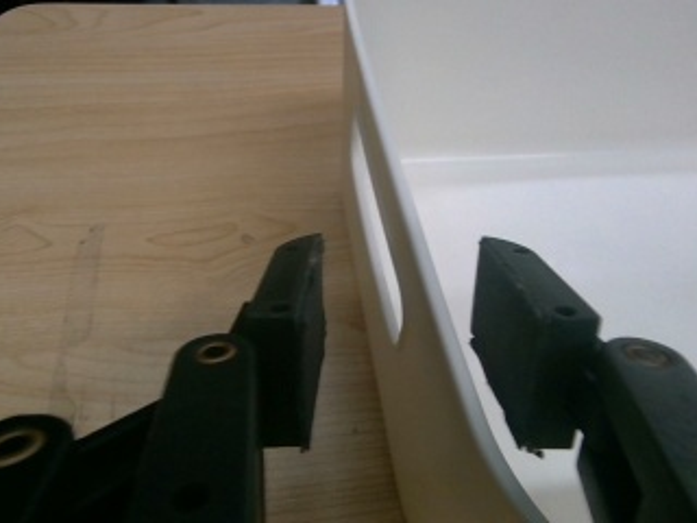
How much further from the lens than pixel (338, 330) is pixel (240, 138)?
Approx. 6.0 centimeters
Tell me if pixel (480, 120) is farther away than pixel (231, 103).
No
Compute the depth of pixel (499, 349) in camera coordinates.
Approx. 8.2 centimeters
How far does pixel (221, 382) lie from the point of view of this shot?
Approx. 6.5 centimeters
